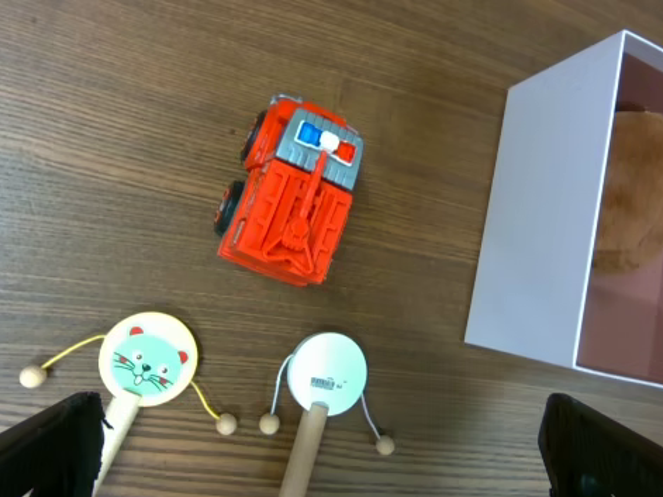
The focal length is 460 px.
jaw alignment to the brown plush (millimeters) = right by 198, then up by 2
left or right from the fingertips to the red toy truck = left
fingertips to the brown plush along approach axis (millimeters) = 198
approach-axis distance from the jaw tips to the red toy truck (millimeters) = 125
